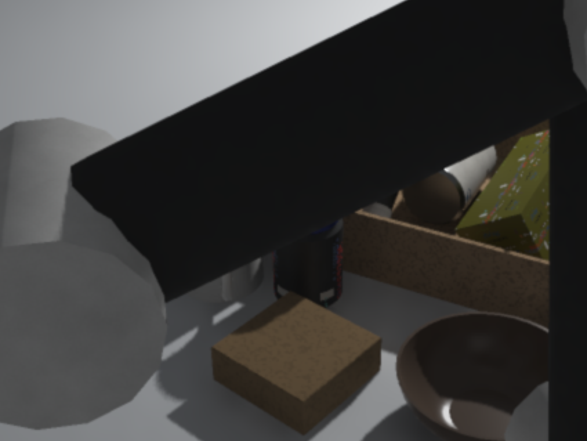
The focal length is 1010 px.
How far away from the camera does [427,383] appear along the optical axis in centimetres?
87.8

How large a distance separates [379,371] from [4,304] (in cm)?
56.0

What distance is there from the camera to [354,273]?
1.038 metres

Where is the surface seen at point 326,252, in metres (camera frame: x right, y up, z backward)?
(0.031, -0.030, -0.949)

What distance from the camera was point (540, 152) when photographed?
1066mm

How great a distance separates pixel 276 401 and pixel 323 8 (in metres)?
0.951

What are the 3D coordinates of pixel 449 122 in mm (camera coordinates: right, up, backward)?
(64, 40, -414)

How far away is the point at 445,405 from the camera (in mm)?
870

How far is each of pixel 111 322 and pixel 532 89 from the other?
0.198 meters

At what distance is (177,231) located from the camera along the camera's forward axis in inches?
16.38

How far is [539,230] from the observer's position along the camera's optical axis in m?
0.965

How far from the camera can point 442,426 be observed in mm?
785

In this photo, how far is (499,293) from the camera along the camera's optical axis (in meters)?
0.962

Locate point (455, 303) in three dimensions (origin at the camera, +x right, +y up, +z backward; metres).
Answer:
(0.158, -0.081, -0.994)

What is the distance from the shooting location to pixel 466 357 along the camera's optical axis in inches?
35.47
